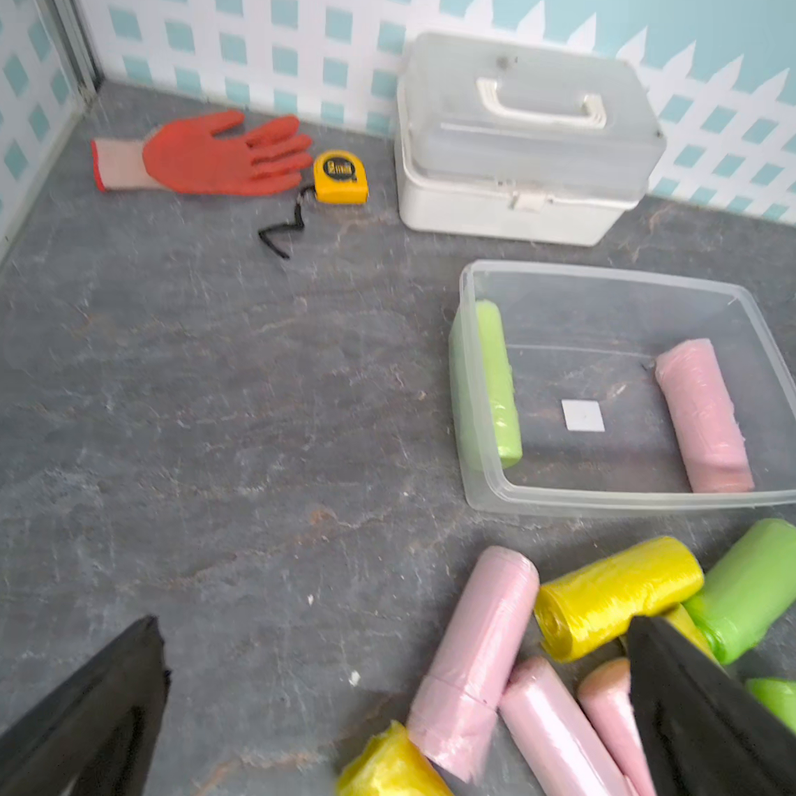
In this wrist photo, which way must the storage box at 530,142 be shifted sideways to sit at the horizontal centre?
left
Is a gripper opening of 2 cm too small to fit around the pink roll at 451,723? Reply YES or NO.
YES
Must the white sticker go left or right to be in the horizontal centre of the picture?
left
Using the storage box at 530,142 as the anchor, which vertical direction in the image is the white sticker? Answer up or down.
down
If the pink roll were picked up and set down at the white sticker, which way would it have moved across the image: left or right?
right
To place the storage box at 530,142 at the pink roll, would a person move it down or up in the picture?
down
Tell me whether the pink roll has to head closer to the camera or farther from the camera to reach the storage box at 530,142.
farther
